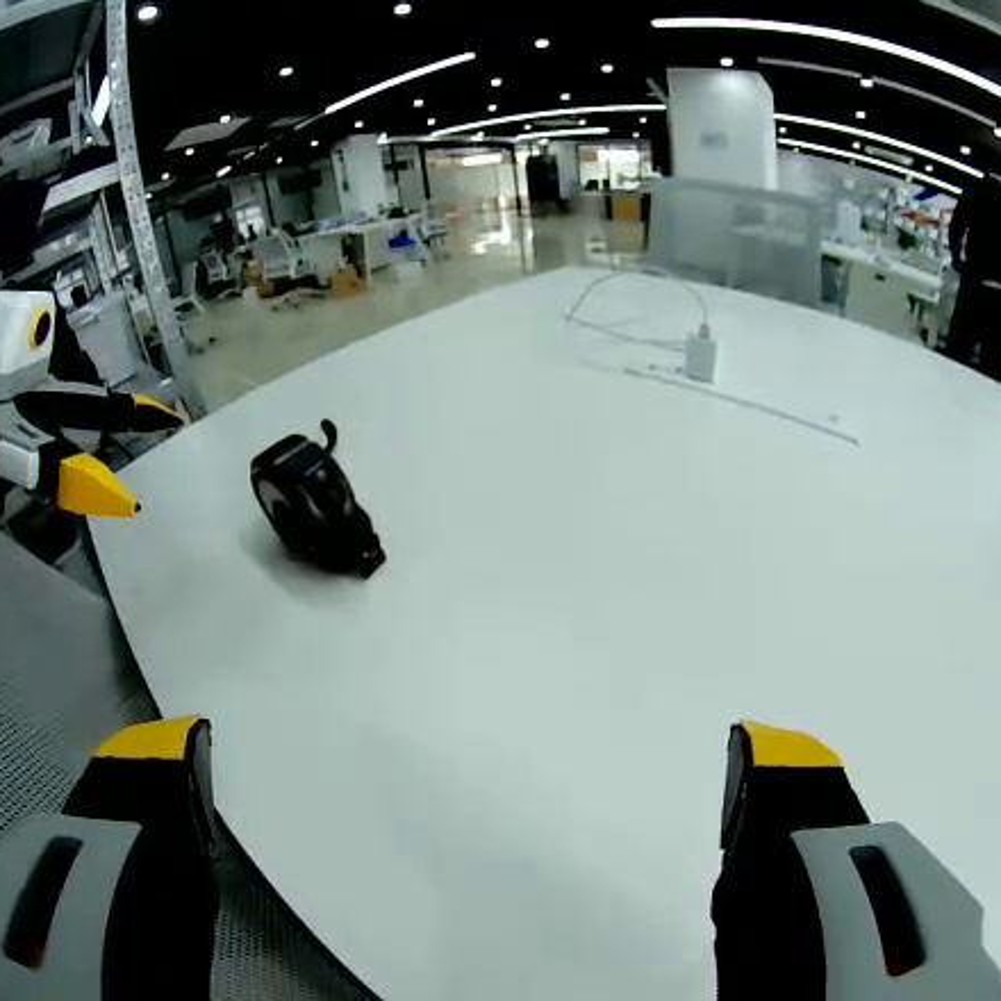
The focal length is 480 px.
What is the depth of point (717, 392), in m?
0.493
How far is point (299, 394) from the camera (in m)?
0.603
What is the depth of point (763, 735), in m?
0.084
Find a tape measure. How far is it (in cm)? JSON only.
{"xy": [310, 506], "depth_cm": 29.6}
